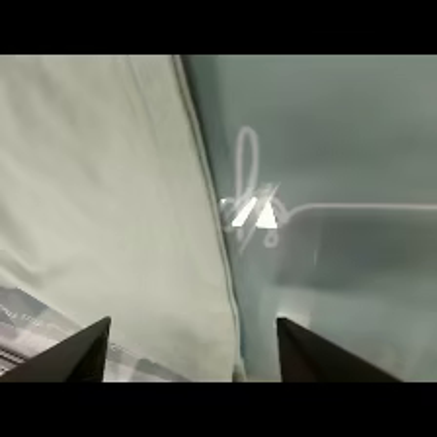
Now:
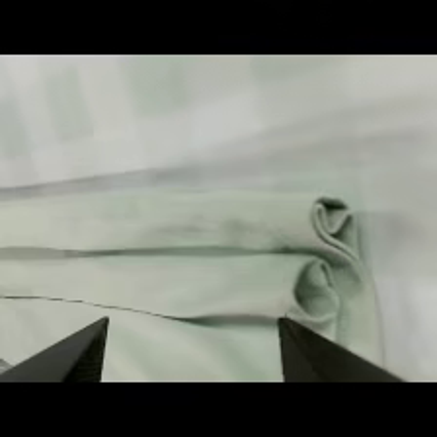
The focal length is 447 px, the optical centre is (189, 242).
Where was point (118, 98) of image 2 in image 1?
out of view
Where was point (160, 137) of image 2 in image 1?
out of view
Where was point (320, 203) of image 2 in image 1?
out of view
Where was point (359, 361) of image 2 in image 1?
on the gripper
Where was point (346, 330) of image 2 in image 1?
out of view
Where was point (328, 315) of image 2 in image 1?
out of view
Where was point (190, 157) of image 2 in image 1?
out of view
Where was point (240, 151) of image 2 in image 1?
out of view
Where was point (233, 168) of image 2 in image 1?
out of view
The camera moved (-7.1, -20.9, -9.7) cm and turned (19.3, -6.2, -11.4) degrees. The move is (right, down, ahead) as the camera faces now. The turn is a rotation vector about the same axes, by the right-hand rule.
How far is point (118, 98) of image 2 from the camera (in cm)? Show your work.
Same point in image 1: out of view, so can't triangulate
Depth ≈ 25.1 cm
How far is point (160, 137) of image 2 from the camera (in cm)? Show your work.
Same point in image 1: out of view, so can't triangulate
Depth ≈ 24.0 cm
